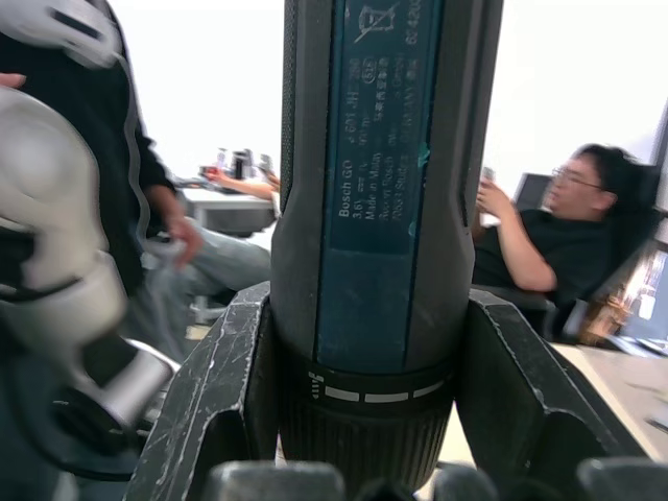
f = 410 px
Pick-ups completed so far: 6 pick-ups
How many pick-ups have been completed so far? So far, 6 pick-ups have been completed.
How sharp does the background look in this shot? Somewhat blurry
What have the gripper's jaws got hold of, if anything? A Bosch Go electric screwdriver
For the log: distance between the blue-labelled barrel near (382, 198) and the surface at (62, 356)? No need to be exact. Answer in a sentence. Measured in 3D, the distance from the blue-labelled barrel near (382, 198) to the surface at (62, 356) is 11 in.
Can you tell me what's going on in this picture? A black gripper holds a dark Bosch tool upright close to the camera, with people and a white robot arm in a bright office-like room behind it.
